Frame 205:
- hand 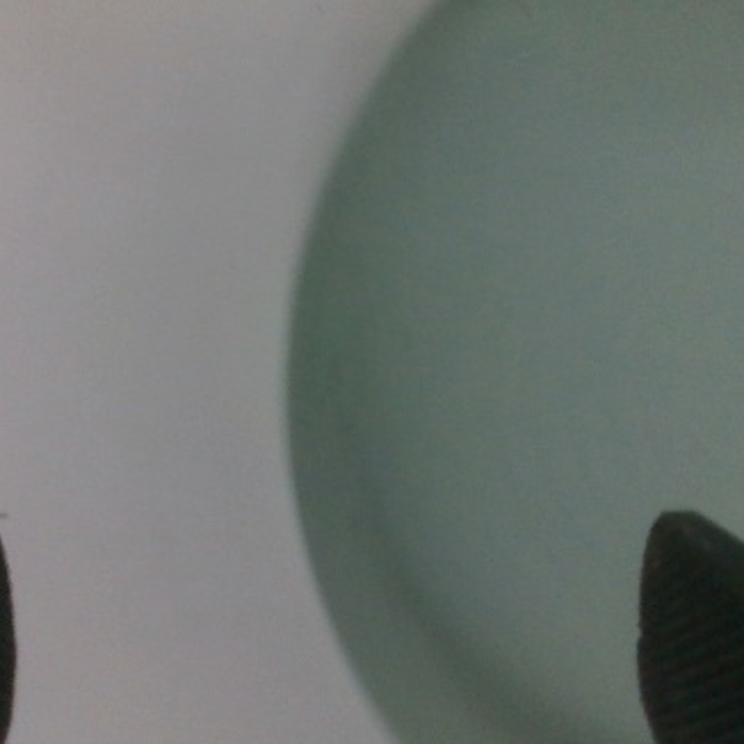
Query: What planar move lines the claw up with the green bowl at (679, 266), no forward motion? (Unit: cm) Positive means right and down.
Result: [+6.8, -1.5]
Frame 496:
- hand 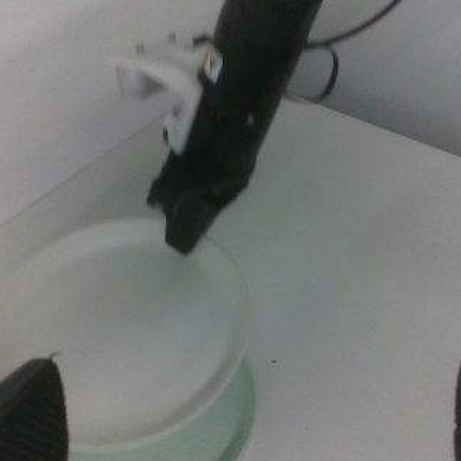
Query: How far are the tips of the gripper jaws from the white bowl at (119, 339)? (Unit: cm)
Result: 38.9
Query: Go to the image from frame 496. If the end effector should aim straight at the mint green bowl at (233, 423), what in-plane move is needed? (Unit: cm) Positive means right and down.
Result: [-0.9, +26.8]
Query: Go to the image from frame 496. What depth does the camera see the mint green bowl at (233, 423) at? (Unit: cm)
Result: 54.4
